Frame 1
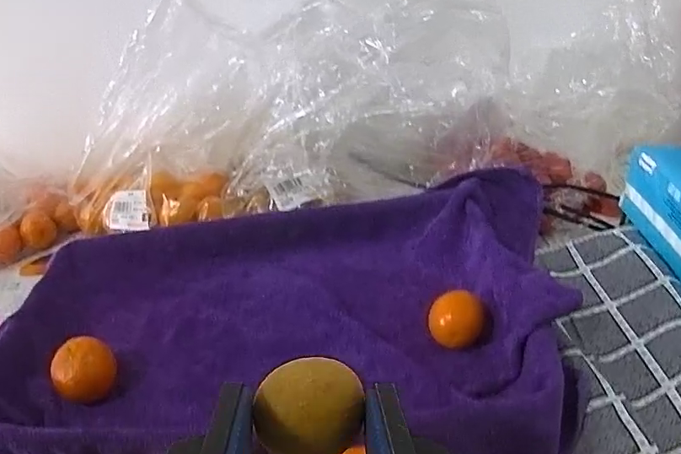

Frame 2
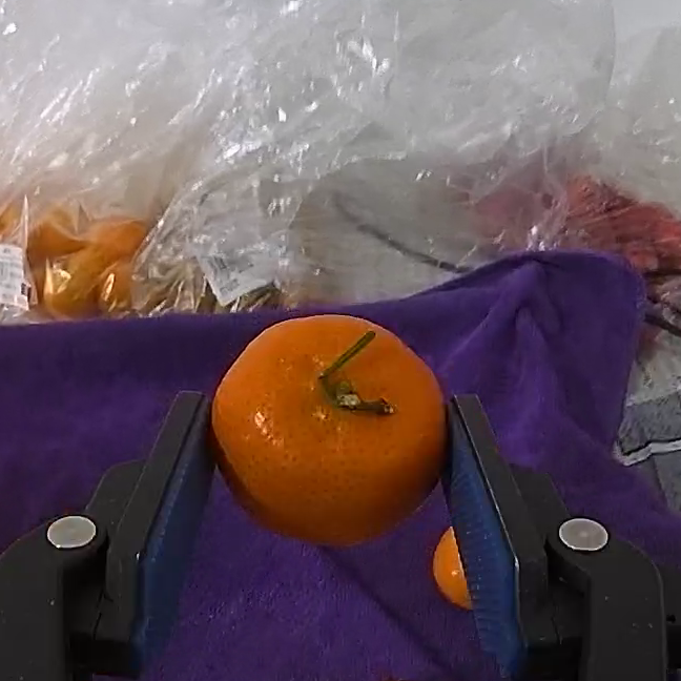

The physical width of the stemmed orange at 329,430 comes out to 0.040 m.
